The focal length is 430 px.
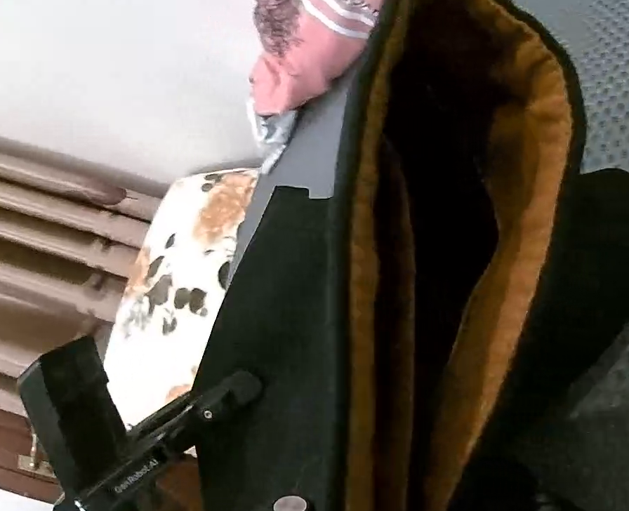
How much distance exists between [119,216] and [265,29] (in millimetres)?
745

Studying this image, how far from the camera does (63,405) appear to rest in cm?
19.9

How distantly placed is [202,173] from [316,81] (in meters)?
0.590

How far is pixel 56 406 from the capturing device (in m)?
0.196

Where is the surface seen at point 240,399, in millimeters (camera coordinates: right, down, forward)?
(-45, 80, 237)

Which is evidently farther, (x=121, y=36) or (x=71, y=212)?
(x=71, y=212)

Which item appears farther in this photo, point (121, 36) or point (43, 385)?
point (121, 36)

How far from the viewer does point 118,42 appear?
696 mm

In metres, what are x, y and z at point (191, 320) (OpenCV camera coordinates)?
(-0.229, 0.112, 0.773)

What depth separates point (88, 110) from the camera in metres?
0.874

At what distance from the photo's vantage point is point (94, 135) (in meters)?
0.953

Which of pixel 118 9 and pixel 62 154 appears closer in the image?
pixel 118 9

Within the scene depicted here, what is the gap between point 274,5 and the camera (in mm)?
437

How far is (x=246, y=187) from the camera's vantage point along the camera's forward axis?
832mm

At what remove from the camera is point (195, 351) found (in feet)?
2.453

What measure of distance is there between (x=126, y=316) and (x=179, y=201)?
0.269m

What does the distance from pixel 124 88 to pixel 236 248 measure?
434 mm
